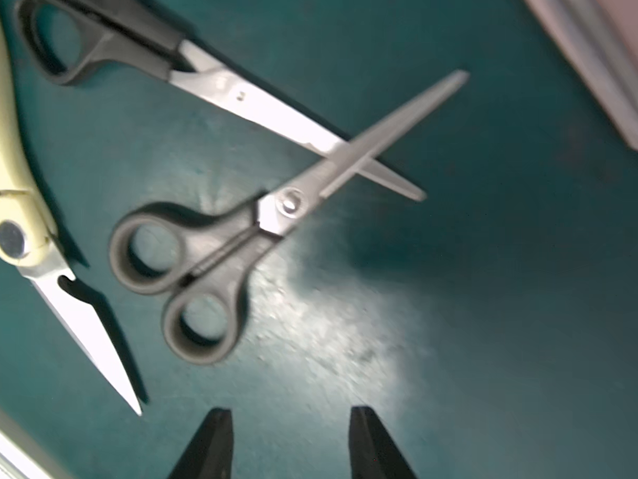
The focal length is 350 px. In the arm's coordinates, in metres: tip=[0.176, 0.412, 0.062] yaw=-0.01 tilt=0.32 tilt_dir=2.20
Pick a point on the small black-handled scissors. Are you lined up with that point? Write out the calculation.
Small black-handled scissors: pixel (223, 247)
Where the gripper would land: (301, 344)
Gap right in the picture ≈ -0.029 m
Gap up in the picture ≈ 0.037 m
Picture right, in the arm's axes = (cos(yaw), sin(yaw)) = (cos(-0.01), sin(-0.01)) = (1.000, -0.010)
Picture up, in the arm's axes = (-sin(yaw), cos(yaw)) = (0.010, 1.000)
Move = gap right · picture right + gap up · picture up = -0.029 · (1.000, -0.010) + 0.037 · (0.010, 1.000) = (-0.029, 0.037) m
Target = tip + move = (0.176, 0.412) + (-0.029, 0.037) = (0.147, 0.449) m
Distance to move = √((-0.029)² + 0.037²) = 0.047 m
Lined up (within 0.02 m)? 0.047 ≥ 0.02, so no
